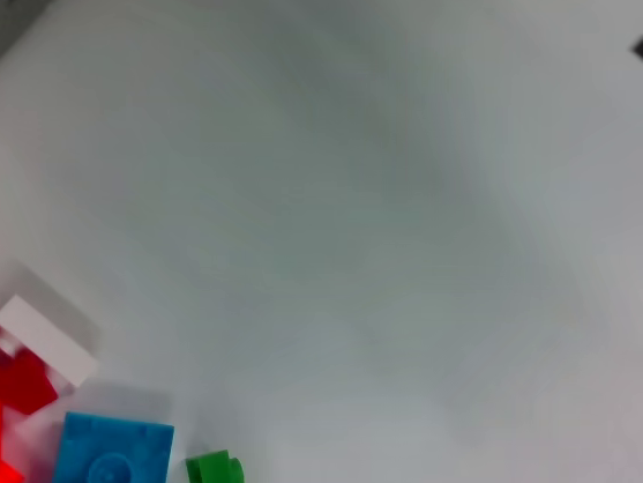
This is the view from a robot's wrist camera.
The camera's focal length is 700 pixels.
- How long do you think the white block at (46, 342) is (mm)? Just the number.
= 31
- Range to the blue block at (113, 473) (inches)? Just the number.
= 8.0
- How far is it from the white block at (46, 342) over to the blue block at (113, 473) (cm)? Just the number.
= 4.2
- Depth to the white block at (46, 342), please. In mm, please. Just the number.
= 203
